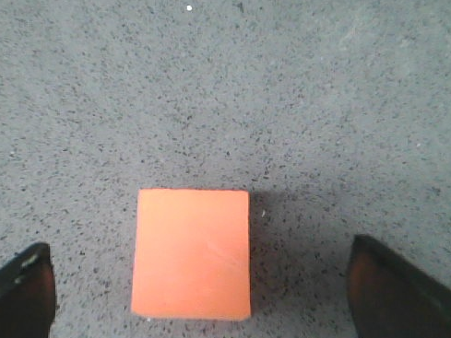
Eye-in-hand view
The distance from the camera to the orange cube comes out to 23cm.
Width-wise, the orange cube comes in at 6cm.
